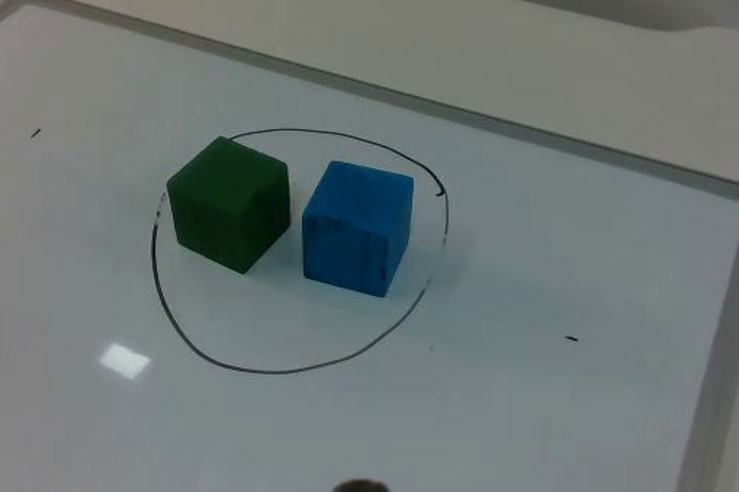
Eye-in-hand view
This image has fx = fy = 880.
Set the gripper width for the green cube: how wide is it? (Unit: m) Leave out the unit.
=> 0.073
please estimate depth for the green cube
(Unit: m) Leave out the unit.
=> 0.482
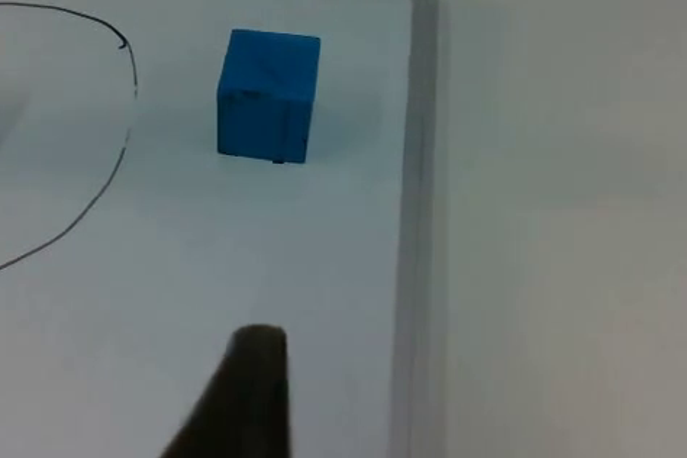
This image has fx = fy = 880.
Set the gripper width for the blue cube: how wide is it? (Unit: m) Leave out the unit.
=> 0.049
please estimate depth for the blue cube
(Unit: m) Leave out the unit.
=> 0.451
